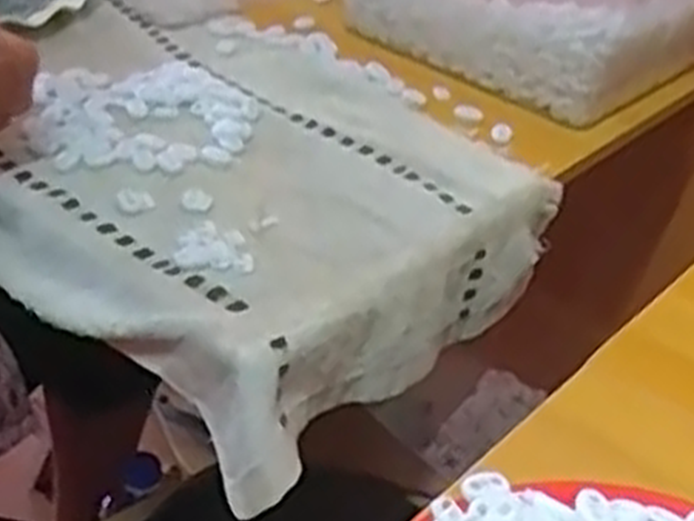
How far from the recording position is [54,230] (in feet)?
2.127

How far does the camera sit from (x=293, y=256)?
0.654 meters

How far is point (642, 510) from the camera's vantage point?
1.574 ft

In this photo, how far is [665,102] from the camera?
88.0 cm

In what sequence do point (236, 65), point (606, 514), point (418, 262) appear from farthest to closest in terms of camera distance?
point (236, 65) > point (418, 262) > point (606, 514)

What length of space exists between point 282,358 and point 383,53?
376mm

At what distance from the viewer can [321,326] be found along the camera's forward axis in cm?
61.0

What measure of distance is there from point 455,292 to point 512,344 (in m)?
0.421

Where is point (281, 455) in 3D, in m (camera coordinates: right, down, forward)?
(-0.035, 0.104, 0.583)

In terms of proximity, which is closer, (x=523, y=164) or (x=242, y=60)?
(x=523, y=164)

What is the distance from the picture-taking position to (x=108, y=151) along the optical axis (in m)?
0.713

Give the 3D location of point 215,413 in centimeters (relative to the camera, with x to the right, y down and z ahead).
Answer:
(-7.3, 8.5, 60.3)

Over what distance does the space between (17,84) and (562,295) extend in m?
0.619

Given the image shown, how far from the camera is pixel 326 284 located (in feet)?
2.097

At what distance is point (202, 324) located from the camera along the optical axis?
23.47 inches

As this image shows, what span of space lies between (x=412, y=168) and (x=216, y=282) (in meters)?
0.184

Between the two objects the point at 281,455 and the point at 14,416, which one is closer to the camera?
the point at 281,455

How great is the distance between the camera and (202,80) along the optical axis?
791mm

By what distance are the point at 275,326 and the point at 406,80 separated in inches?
11.94

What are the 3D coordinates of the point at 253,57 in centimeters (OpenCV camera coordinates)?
(-7.3, -15.8, 85.0)

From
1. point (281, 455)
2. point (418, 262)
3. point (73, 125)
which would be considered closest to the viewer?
point (281, 455)

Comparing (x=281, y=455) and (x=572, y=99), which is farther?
(x=572, y=99)

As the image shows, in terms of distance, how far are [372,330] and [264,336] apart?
0.270 ft
